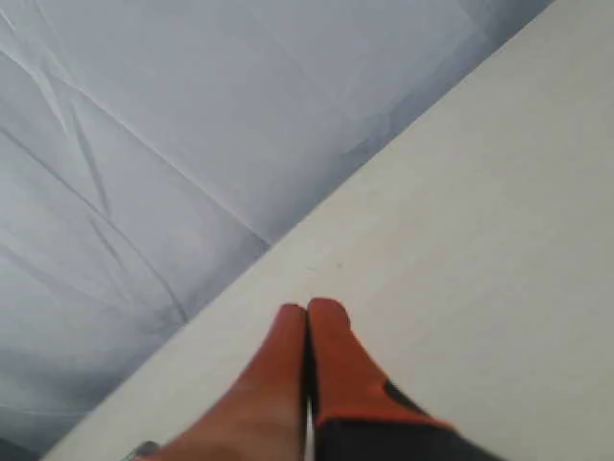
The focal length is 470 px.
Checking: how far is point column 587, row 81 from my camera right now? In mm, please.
~468 millimetres
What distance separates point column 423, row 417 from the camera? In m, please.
~0.069 metres
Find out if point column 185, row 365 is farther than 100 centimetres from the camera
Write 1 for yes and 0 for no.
0
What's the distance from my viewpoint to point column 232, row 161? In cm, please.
~72.2 centimetres
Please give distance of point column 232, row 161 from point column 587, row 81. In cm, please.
~46.7 centimetres
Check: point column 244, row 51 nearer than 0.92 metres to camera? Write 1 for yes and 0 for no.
1
